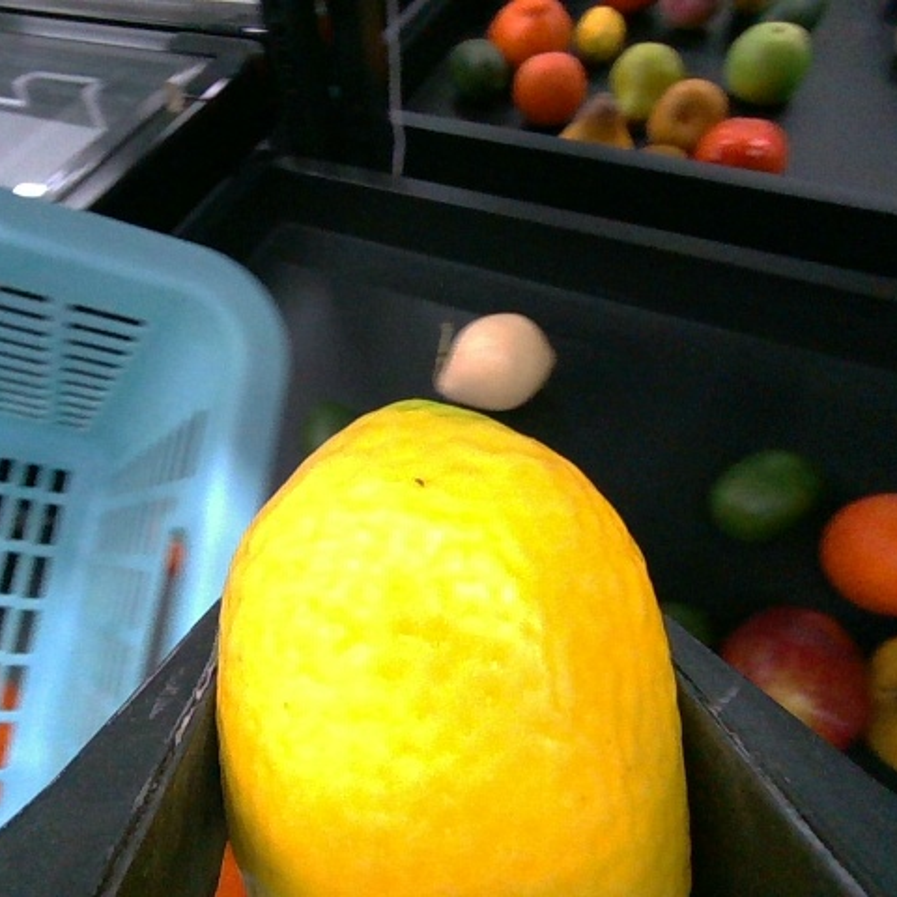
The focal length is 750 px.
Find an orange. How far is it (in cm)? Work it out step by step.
Location: (890, 546)
Endpoints: (894, 494), (894, 615)
Apparent size = 615 − 494 = 121 px
Actual size ≈ 8.2 cm
Depth = focal length × actual size / apparent size = 750 × 8.2 / 121 = 50.8 cm
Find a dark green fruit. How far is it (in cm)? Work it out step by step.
Location: (770, 486)
Endpoints: (718, 528), (808, 461)
Apparent size = √((808 − 718)² + (528 − 461)²) = 112 px
Actual size ≈ 8.1 cm
Depth = focal length × actual size / apparent size = 750 × 8.1 / 112 = 54.2 cm
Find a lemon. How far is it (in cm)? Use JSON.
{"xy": [447, 692], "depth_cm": 6.4}
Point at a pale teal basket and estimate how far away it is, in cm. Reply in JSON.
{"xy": [27, 391], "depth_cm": 35.0}
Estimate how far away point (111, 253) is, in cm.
24.1
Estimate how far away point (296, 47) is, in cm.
72.6
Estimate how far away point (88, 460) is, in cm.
40.4
